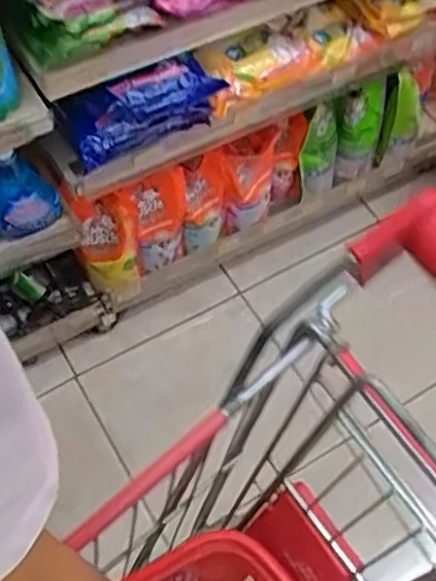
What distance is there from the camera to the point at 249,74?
1.165 metres

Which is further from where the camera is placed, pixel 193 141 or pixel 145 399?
pixel 145 399

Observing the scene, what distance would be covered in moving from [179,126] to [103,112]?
14.5 centimetres

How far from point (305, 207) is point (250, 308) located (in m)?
0.265

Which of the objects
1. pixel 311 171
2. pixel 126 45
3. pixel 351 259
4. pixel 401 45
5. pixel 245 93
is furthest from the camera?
pixel 311 171

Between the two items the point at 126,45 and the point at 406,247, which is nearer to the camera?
the point at 406,247

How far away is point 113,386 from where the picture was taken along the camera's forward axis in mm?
1543

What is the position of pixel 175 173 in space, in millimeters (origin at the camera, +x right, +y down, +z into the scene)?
(-79, -220, 1286)

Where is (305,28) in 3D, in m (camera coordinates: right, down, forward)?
(0.163, -0.487, 1.261)

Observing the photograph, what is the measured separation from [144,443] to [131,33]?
88.1cm

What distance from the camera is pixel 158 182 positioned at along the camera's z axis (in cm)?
128.9

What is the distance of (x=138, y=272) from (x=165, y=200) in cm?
16.7

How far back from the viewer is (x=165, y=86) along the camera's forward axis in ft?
3.515

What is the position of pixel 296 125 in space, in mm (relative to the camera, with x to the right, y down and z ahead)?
(163, -344, 1407)

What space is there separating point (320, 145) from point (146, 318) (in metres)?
0.551

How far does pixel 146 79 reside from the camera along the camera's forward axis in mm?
1060

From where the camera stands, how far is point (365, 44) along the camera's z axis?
1.366 m

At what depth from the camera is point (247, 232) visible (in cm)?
154.1

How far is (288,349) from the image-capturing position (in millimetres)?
494

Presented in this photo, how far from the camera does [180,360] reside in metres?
1.547

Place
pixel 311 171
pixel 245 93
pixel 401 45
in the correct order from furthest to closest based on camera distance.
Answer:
pixel 311 171, pixel 401 45, pixel 245 93

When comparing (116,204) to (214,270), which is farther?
(214,270)

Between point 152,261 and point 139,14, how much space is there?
0.535 m
